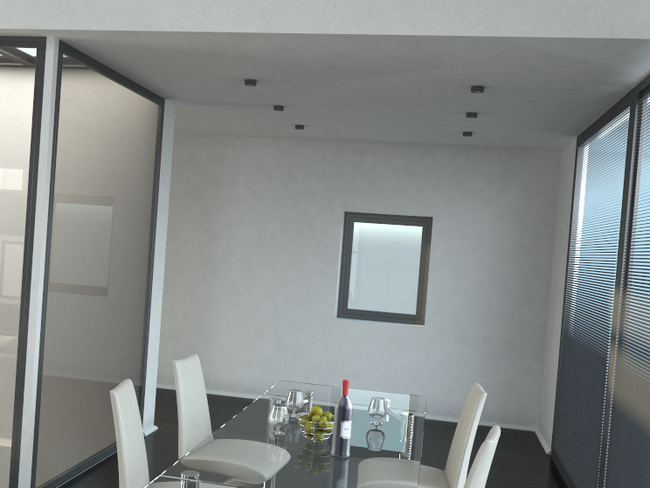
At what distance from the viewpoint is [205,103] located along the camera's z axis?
20.4ft

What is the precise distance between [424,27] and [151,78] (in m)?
2.22

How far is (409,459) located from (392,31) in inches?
81.3

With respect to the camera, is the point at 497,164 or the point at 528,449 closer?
the point at 528,449

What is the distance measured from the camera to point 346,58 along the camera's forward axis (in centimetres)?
445

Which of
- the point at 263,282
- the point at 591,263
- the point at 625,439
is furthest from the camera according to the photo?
the point at 263,282

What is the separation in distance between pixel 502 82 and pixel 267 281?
3.82 metres

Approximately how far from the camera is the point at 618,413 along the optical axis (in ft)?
14.5

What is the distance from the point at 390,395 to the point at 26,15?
3056mm

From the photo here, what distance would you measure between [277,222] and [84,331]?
3288mm

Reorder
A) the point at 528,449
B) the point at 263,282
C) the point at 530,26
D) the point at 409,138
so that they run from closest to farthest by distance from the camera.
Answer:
the point at 530,26
the point at 528,449
the point at 409,138
the point at 263,282

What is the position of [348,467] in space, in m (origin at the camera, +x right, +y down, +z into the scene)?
(0.09, 0.91, 3.14)

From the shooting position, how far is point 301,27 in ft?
13.1

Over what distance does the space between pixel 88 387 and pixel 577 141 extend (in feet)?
14.5

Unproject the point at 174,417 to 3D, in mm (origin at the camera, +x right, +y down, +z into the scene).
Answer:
(-1350, 1554, 6838)

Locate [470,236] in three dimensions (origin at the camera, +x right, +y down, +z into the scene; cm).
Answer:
(142, -7, 769)

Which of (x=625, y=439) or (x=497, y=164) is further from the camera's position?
(x=497, y=164)

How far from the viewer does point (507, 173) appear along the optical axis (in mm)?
7646

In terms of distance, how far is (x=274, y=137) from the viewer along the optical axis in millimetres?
7956

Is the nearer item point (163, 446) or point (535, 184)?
point (163, 446)

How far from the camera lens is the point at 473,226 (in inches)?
303

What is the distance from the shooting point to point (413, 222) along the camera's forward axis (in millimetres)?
7970

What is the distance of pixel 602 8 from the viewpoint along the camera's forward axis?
149 inches
